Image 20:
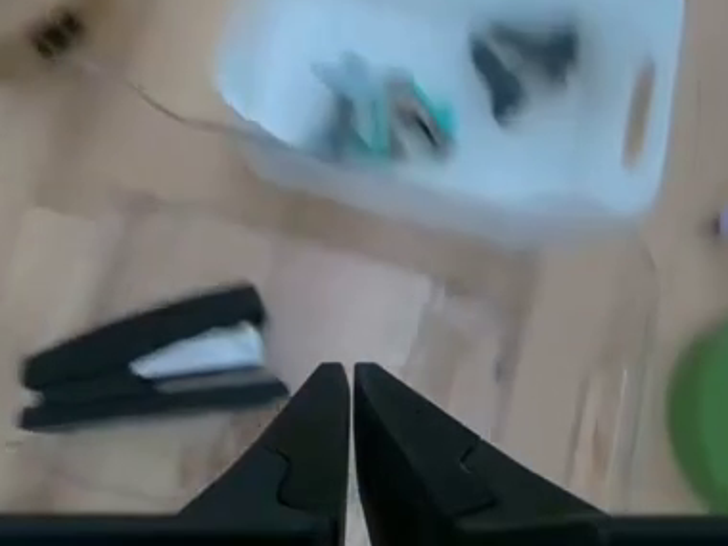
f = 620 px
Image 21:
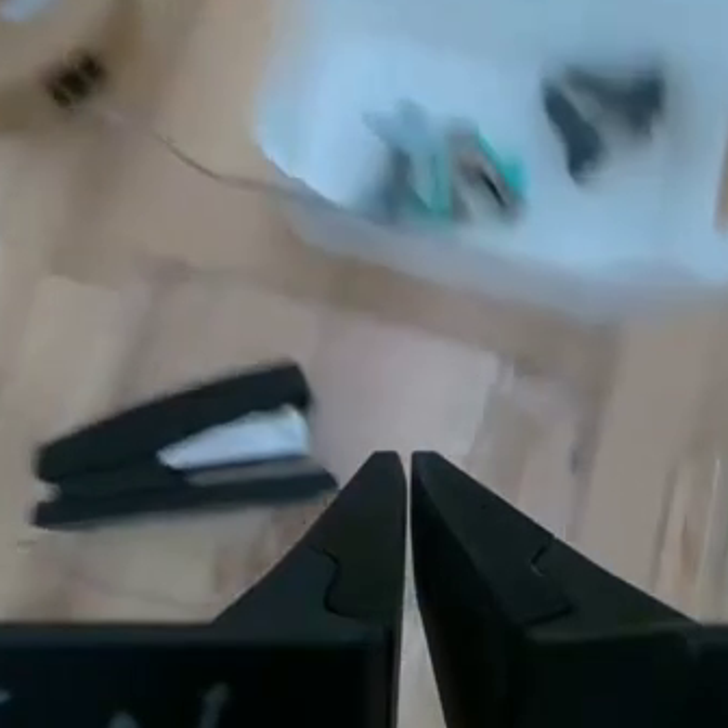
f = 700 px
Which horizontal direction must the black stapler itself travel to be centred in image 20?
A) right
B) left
A
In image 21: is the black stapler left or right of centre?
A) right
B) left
B
